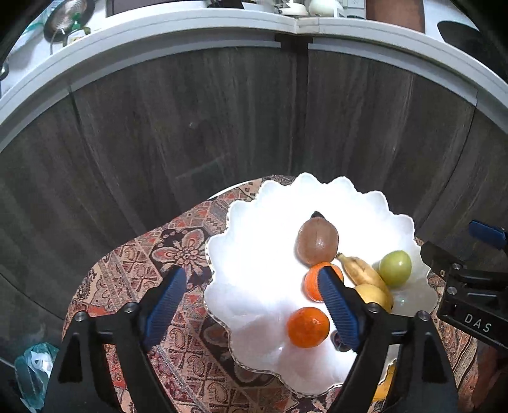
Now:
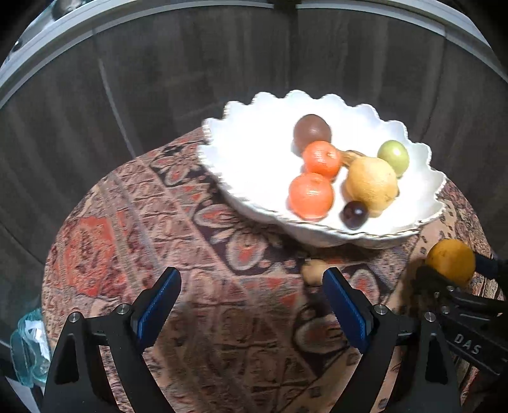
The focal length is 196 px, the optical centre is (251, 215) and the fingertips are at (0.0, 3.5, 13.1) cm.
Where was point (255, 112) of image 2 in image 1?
[259, 209]
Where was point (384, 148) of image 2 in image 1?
[388, 259]
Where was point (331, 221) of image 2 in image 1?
[326, 345]
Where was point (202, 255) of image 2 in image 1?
[213, 370]
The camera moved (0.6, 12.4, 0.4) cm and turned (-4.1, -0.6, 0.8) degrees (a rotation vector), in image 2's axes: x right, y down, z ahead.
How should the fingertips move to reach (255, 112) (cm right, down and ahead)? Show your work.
Same point in image 1: (259, 209)
Lens distortion: too large to triangulate
Depth by eye: about 25.8 cm
Right of the camera: about 0.5 cm
Down from the camera: about -15.1 cm
Offset = (right, down, depth) - fingertips = (0.5, -15.1, 25.8) - (0.0, 3.5, 13.1) = (0.5, -18.6, 12.7) cm
Between the fingers? no
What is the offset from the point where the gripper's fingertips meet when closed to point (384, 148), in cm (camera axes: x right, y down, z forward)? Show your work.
Same point in image 1: (388, 259)
Lens distortion: too large to triangulate
Depth by eye: about 19.1 cm
Right of the camera: about 16.5 cm
Down from the camera: about -8.3 cm
Offset = (right, down, depth) - fingertips = (16.5, -8.3, 19.1) - (0.0, 3.5, 13.1) = (16.5, -11.8, 6.0) cm
Between the fingers? no
